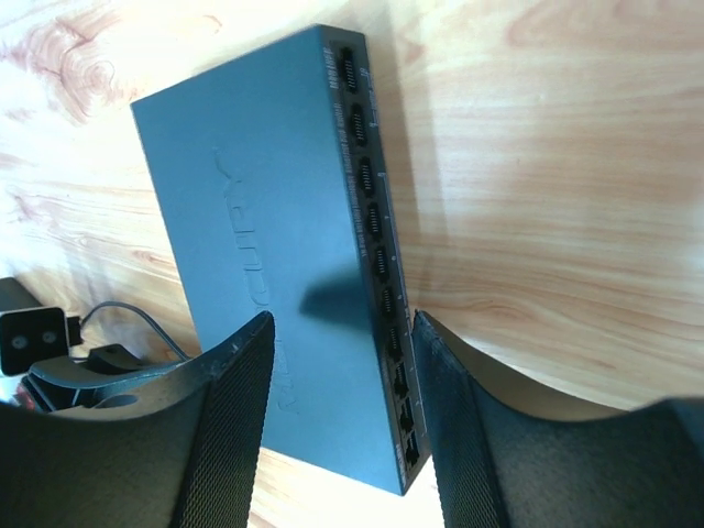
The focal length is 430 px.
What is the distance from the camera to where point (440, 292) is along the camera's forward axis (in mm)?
148

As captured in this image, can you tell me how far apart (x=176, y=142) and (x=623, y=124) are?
145 mm

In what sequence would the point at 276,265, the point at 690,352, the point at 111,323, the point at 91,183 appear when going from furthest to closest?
the point at 111,323 > the point at 91,183 > the point at 276,265 > the point at 690,352

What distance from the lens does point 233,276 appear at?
16.5 centimetres

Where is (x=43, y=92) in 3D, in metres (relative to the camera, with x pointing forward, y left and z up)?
(0.273, 0.197, 0.110)

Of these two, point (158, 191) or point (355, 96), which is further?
point (158, 191)

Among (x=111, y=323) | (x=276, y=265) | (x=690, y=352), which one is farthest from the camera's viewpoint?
(x=111, y=323)

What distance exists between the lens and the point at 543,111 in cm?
11.3

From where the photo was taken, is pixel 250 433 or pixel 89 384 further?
pixel 89 384

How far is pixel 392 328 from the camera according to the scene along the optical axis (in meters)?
0.140

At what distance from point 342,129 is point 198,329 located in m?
0.115

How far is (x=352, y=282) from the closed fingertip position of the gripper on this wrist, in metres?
0.022

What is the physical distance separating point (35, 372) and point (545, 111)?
292 millimetres

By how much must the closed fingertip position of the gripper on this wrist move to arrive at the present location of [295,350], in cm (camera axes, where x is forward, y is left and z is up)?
(0.8, 1.8, -1.2)

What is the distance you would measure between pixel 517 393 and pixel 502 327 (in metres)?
0.066

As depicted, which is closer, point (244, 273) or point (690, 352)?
point (690, 352)

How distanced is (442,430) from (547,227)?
6.4 centimetres

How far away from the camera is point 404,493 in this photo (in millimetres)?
150

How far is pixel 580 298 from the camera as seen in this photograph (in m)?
0.122

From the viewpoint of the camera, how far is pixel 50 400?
244 millimetres

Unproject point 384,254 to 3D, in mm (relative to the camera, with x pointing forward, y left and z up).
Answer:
(137, -12, 2)

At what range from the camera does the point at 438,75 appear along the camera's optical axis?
126 mm

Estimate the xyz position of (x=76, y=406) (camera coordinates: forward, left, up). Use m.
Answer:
(0.240, 0.154, -0.082)

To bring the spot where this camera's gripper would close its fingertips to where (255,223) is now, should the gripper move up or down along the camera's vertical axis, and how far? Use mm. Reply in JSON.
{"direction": "up", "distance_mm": 34}

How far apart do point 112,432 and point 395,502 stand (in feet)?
0.593

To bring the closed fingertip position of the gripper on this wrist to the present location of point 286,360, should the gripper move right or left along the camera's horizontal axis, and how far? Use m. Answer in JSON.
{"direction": "left", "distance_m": 0.022}

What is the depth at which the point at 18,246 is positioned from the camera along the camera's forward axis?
1.300 ft
